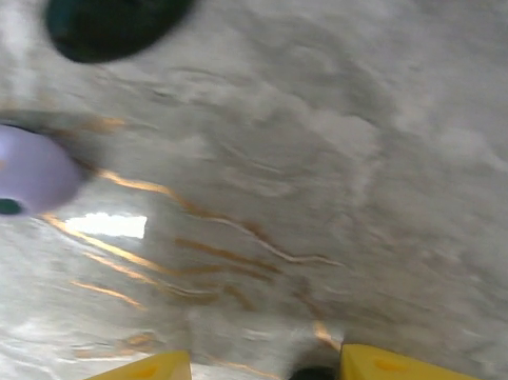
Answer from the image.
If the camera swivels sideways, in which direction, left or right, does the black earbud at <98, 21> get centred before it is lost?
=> left
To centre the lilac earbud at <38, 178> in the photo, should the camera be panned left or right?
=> left
